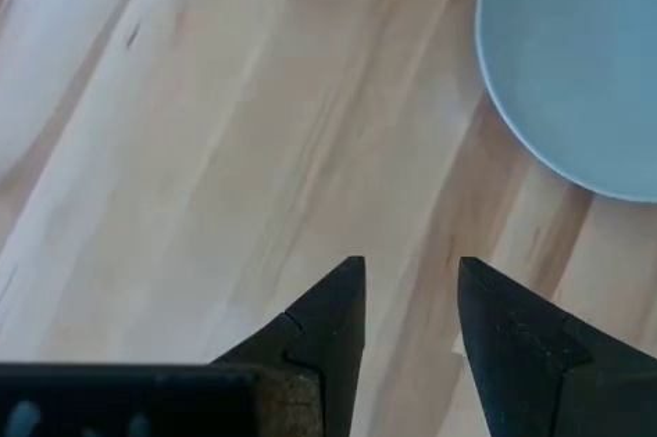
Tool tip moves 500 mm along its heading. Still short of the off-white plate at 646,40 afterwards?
no
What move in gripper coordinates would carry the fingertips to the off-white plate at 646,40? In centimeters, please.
right by 15.9 cm / up by 5.4 cm / forward by 20.2 cm
